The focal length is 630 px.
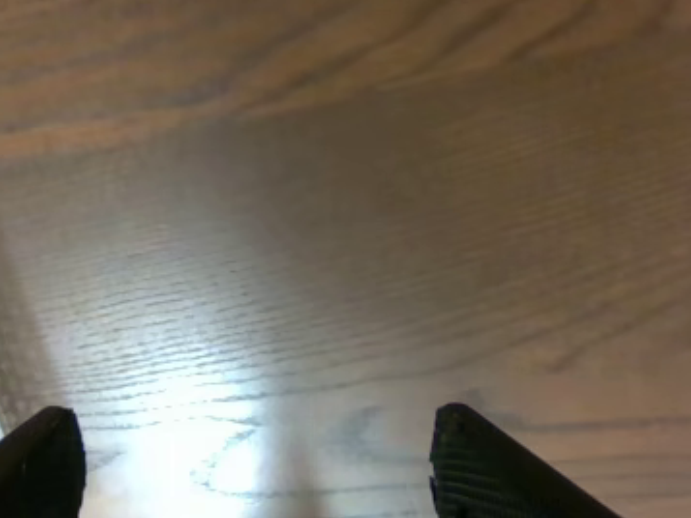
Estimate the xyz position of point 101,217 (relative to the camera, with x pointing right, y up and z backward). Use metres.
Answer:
(-0.136, 0.023, -0.333)

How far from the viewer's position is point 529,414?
39.6 cm

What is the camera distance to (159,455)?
1.241ft

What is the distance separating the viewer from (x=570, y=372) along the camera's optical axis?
0.39 meters

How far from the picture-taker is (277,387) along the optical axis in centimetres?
37.4

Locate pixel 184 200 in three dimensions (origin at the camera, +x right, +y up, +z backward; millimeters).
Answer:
(-89, 32, -336)

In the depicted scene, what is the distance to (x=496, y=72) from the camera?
0.34m

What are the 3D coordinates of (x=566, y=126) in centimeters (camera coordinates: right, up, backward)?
(11.5, 7.1, -35.0)

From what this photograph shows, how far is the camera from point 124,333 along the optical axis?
0.35 meters

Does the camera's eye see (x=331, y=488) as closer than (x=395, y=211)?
No

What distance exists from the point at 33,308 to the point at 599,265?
12.64 inches

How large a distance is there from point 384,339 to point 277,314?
6.3cm

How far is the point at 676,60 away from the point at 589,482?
248mm

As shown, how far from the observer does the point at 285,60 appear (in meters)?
0.32

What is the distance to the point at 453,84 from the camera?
1.104ft

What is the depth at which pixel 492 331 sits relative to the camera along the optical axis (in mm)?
379

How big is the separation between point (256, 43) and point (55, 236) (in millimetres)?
155

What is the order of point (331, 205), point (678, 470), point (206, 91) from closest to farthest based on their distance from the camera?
point (206, 91) < point (331, 205) < point (678, 470)

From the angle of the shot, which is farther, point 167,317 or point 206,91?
point 167,317

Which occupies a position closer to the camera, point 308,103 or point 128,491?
point 308,103

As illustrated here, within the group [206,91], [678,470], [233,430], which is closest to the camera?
[206,91]

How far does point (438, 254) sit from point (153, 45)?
19.1cm

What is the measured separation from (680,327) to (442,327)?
0.13 metres
